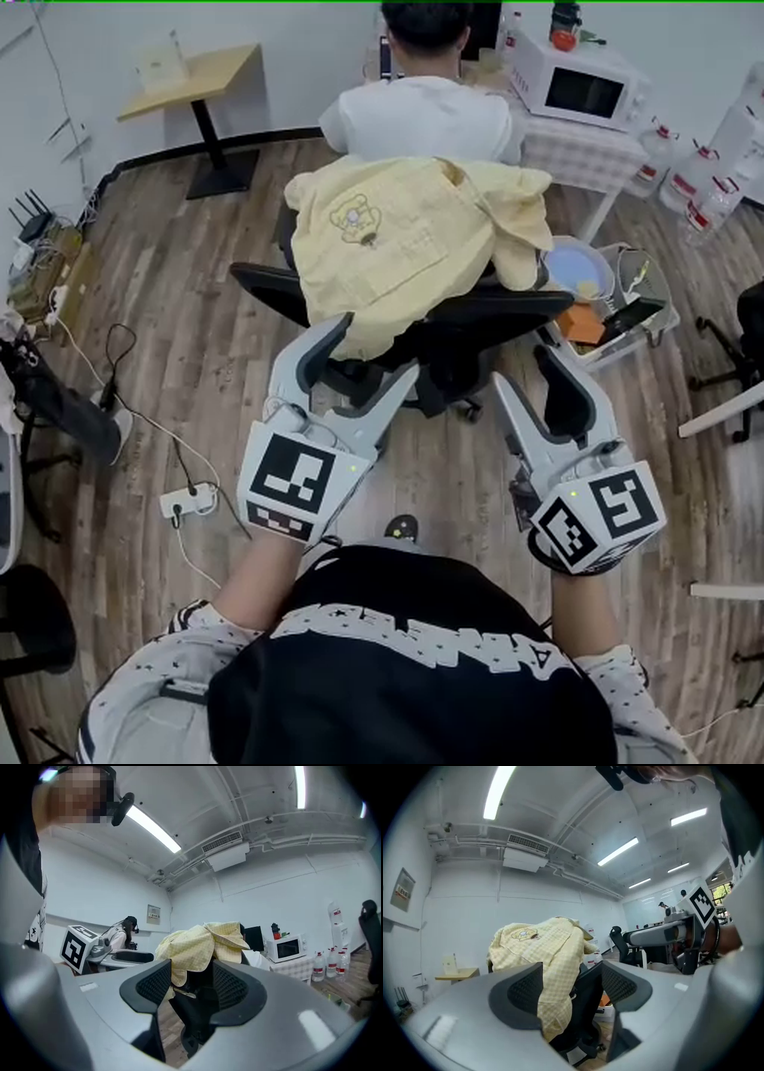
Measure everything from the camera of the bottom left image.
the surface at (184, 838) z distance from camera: 177.6 centimetres
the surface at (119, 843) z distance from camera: 145.5 centimetres
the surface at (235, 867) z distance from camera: 214.8 centimetres
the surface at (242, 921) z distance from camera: 186.9 centimetres
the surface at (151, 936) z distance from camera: 240.9 centimetres
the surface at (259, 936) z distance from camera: 120.6 centimetres
